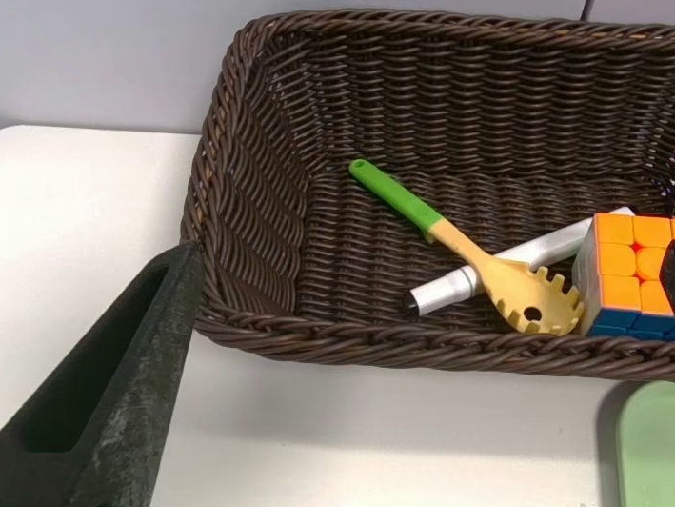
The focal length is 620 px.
When the surface at (308,91) and the surface at (625,250) are compared by distance to the camera, the closer is the surface at (625,250).
The estimated distance from the surface at (308,91) to the surface at (87,253) is 7.0 inches.
Measured from the camera, the closer of the surface at (348,187) and the surface at (627,231) is the surface at (627,231).
Of the surface at (283,410) and the surface at (87,253), the shallower in depth is the surface at (283,410).
The surface at (411,5) has a depth from the camera of 13.6 inches.
The estimated distance from the surface at (348,187) to the surface at (411,5) is 4.5 inches.
